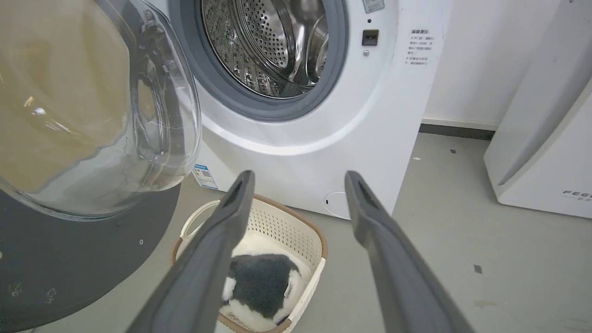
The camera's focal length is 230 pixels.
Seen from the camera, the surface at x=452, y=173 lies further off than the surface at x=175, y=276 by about sixty-nine centimetres.
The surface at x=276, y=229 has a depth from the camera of fifty-nine centimetres.
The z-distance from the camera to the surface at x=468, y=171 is seventy-five centimetres.
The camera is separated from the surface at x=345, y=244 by sixty-one centimetres.
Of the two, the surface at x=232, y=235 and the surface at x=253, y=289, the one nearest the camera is the surface at x=232, y=235.
